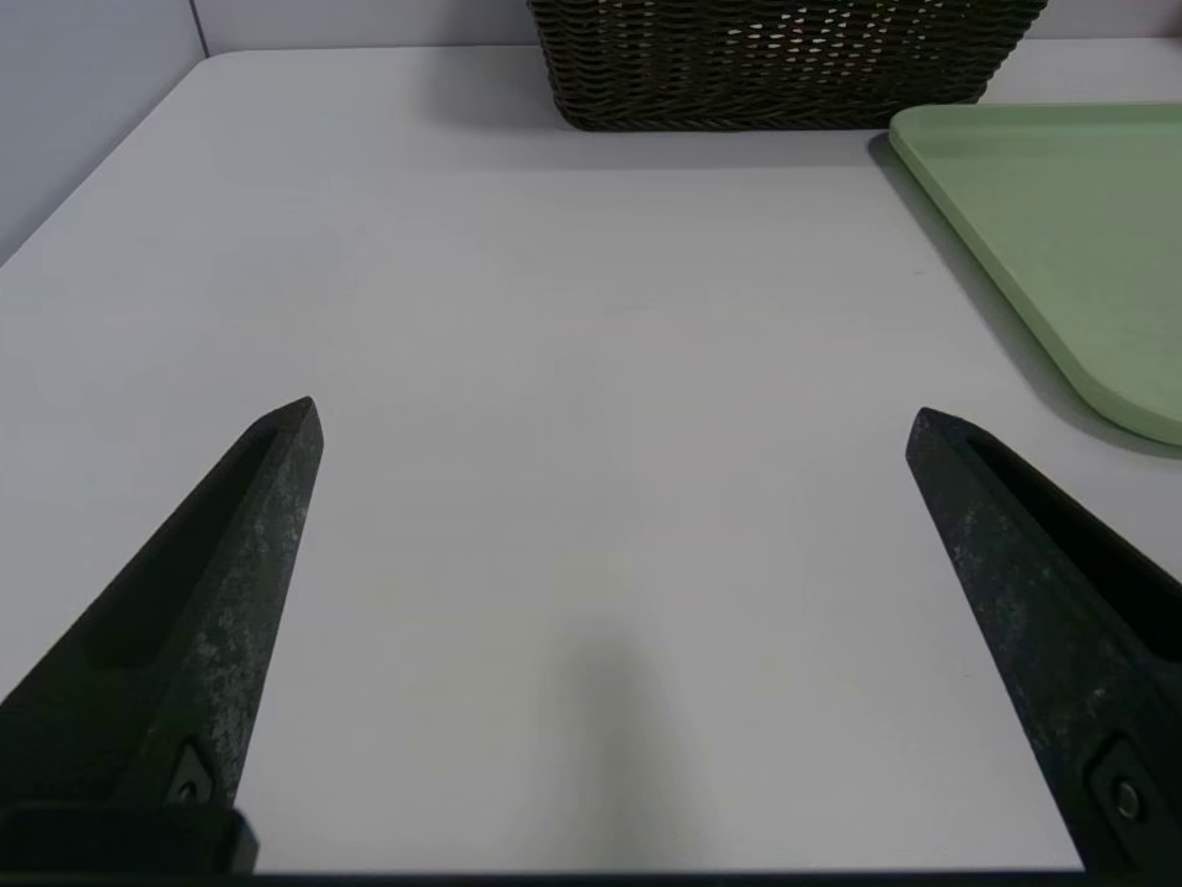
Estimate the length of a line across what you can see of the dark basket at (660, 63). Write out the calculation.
Actual size ≈ 24.1 cm
Edges: (547, 65), (999, 65)
Size in pixels = 999 - 547 = 452 px
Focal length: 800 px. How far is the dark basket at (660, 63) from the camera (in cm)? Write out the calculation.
Depth = focal length · actual size / size in pixels = 800 · 24.1 / 452 = 42.7 cm
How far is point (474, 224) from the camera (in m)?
0.371
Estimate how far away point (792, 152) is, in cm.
42.2
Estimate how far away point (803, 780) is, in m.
0.176
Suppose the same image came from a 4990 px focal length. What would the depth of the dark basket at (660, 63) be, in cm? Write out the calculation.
Depth = focal length · actual size / size in pixels = 4990 · 24.1 / 452 = 266.1 cm
